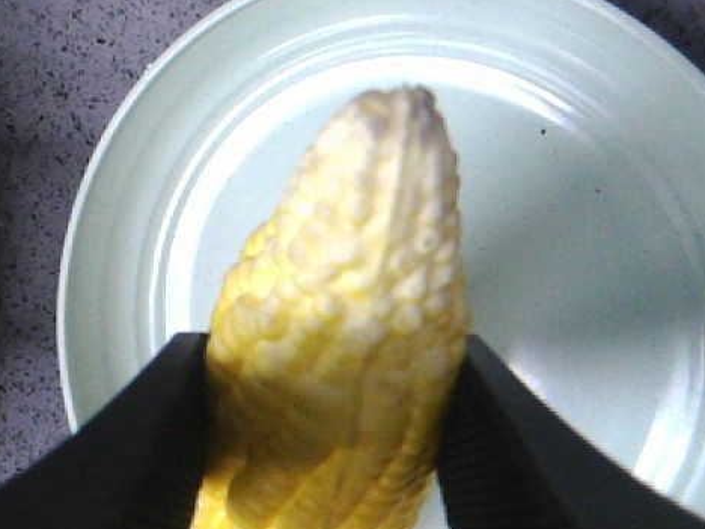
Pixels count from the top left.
The point at [302, 448] and the point at [657, 172]: which of them is farther from the lens? Reply in plain English. Probably the point at [657, 172].
The point at [537, 199] and the point at [163, 273]: which of them is farther from the lens? Reply in plain English. Probably the point at [163, 273].
The point at [627, 210] and the point at [240, 151]: which of them is farther from the lens? Reply in plain English. Probably the point at [240, 151].
If I drew a straight line from the point at [163, 273] to the point at [302, 448], how long would it be? Reply in plain English. Close to 13.4 cm.
Say how far the point at [393, 17] is from the point at [657, 172]. Reply in plain English. That's roughly 7.4 cm.
Please estimate how far the point at [537, 199] lies from the point at [627, 210]. Reply in plain English. Roughly 2.1 cm.
what depth is the point at [393, 17] at
Reply in plain English. Its depth is about 18.9 cm.
